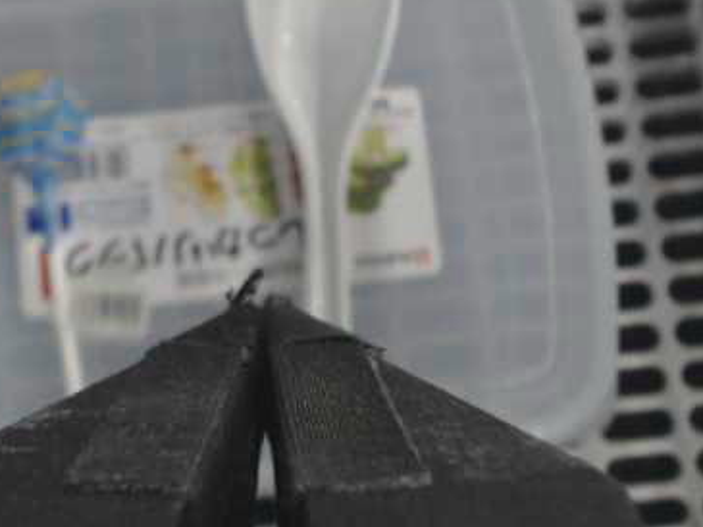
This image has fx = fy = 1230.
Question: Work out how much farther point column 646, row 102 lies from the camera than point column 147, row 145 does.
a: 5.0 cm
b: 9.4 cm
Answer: b

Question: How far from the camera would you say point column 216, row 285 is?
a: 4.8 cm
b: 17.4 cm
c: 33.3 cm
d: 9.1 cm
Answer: c

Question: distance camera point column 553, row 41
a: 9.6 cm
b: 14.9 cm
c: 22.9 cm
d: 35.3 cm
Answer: d

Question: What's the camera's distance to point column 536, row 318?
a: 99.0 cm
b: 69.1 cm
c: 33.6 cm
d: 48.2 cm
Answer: c

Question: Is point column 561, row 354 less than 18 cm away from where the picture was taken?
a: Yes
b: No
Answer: b

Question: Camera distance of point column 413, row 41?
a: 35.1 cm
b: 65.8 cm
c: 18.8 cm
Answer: a

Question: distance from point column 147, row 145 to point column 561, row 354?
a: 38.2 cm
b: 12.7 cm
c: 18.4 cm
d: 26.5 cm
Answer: b

